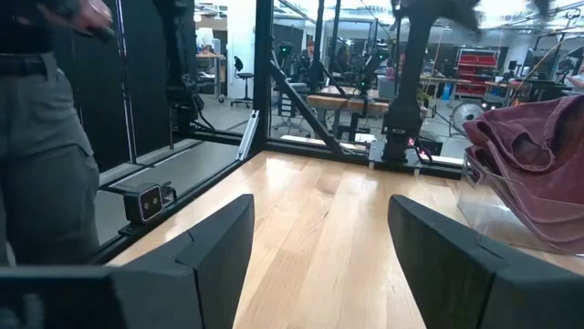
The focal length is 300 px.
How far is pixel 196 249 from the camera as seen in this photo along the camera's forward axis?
0.219 ft

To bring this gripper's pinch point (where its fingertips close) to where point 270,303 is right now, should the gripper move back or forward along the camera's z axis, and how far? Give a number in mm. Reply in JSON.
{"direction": "forward", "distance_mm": 211}

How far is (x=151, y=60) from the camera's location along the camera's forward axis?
256.4cm

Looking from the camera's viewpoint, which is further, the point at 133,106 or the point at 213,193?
the point at 133,106

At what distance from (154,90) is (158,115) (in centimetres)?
24.4

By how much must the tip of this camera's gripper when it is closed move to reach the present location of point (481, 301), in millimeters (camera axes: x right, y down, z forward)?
(28, 9, -49)

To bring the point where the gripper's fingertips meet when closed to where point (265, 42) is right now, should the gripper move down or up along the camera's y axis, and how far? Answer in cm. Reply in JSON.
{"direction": "up", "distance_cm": 31.8}

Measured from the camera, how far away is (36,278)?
3.7 cm

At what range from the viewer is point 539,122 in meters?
0.492

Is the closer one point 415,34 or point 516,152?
point 516,152

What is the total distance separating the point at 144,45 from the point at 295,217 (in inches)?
100.88

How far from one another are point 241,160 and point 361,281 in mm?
433

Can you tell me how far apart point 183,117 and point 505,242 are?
79.7 cm

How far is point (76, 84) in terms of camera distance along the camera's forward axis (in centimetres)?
206.7

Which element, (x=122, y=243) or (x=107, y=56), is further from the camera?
(x=107, y=56)

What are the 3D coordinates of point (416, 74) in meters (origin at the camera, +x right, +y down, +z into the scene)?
(0.274, -0.199, 0.642)

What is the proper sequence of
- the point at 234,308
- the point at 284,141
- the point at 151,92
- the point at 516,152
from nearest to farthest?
the point at 234,308 < the point at 516,152 < the point at 284,141 < the point at 151,92

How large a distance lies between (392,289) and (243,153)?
472 mm

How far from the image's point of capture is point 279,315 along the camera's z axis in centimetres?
30.7

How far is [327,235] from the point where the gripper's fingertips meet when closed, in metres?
0.358

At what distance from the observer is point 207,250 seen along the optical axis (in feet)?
0.218

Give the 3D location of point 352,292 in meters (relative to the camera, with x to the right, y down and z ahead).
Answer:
(0.072, 0.149, 0.345)

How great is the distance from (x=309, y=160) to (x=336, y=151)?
0.246 feet

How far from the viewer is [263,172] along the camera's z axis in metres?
0.669

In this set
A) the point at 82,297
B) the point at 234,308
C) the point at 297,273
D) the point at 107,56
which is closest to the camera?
the point at 82,297

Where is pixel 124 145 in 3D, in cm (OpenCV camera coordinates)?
(-144.5, -17.2, 253.7)

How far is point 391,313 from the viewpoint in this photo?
0.319 meters
